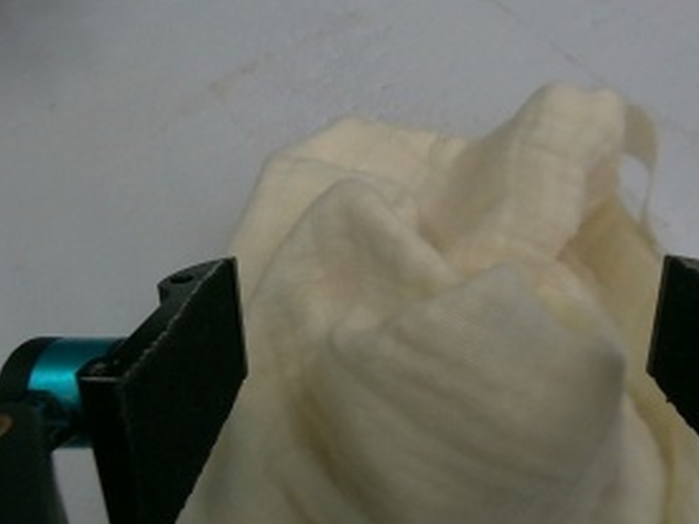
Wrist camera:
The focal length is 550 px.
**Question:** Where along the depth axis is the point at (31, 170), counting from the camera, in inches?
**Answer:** 9.1 in

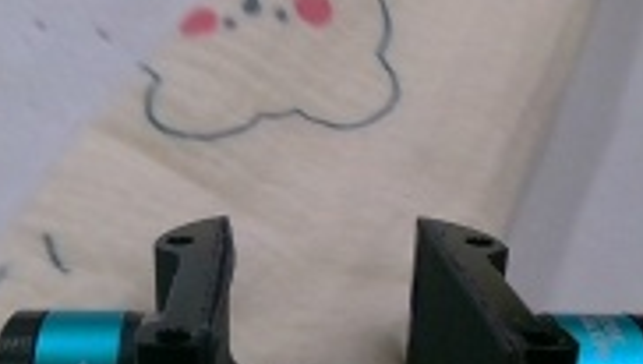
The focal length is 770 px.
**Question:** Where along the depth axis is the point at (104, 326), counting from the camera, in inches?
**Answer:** 3.1 in

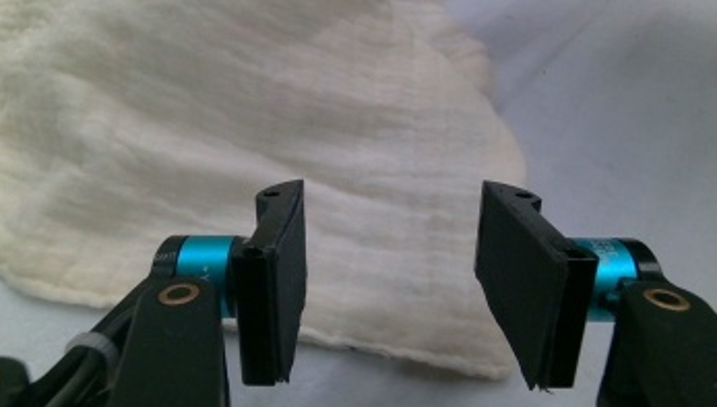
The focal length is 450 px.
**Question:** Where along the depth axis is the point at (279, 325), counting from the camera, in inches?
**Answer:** 2.9 in

